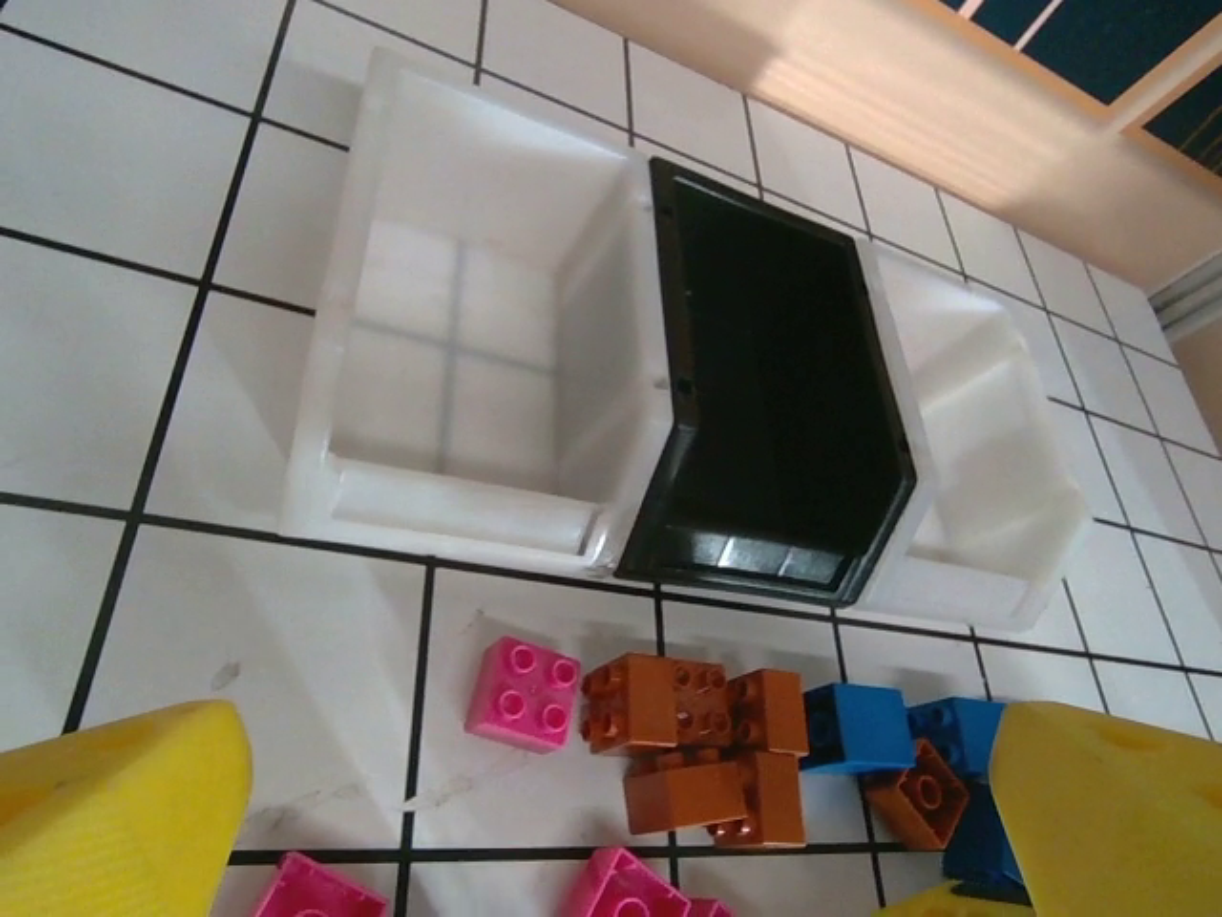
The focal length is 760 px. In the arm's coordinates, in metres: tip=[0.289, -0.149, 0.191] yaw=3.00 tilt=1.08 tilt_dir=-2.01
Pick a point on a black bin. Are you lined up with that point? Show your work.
Black bin: at (766, 419)
Going straight down, the gripper lands at: (332, 841)
Error right in the image ≈ 0.184 m
Error up in the image ≈ 0.210 m
Image right, in the arm's axes = (cos(yaw), sin(yaw)) = (cos(3.00), sin(3.00)) = (-0.990, 0.141)
Image up, in the arm's axes = (-sin(yaw), cos(yaw)) = (-0.141, -0.990)
Move = error right * image right + error up * image up = 0.184 * (-0.990, 0.141) + 0.210 * (-0.141, -0.990) = (-0.212, -0.182) m
Goal = tip + move = (0.289, -0.149) + (-0.212, -0.182) = (0.077, -0.331) m
Distance to move = sqrt((-0.212)^2 + (-0.182)^2) = 0.279 m
Lined up (within 0.02 m)? 0.279 >= 0.02, so no
